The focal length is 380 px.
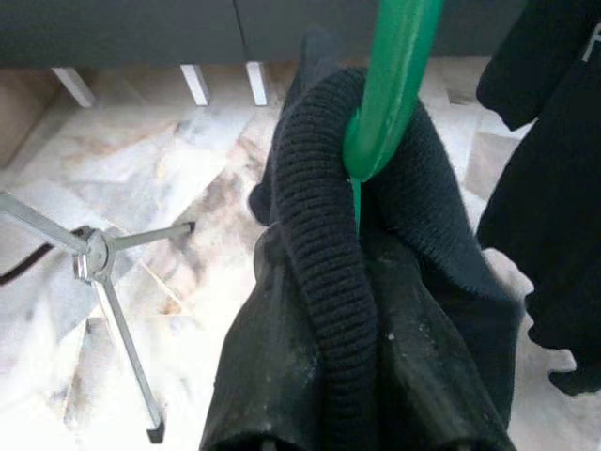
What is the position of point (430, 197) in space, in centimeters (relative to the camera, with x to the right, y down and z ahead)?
(2.8, -0.6, 8.0)

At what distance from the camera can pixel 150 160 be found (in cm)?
105.3

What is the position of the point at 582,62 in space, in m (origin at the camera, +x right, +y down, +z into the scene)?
(0.274, -0.158, 0.356)

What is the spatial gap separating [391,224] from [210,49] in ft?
3.010

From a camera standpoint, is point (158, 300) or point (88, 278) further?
point (158, 300)

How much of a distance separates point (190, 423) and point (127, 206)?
0.562m

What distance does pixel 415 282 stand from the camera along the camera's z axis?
2.73 inches

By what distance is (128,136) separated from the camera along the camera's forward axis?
1115mm

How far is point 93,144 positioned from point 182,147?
0.945ft

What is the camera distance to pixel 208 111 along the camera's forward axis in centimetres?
113.5

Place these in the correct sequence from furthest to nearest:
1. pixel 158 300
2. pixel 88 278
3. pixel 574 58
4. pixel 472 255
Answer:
pixel 158 300, pixel 88 278, pixel 574 58, pixel 472 255

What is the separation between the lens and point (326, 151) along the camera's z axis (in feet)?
0.209

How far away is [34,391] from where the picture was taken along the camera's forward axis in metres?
0.763

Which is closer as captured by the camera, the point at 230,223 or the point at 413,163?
the point at 413,163

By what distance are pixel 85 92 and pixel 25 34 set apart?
0.926ft

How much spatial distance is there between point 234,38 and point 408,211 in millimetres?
887

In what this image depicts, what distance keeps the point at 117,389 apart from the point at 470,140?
100.4cm

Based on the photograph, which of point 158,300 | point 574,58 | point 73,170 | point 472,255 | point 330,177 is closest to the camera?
point 330,177

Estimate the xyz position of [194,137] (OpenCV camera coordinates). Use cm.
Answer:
(-29.8, -25.8, 108.1)

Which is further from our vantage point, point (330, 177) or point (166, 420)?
point (166, 420)

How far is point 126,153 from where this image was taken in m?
1.080

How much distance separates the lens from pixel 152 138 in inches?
43.25

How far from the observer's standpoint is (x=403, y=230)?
0.082 m
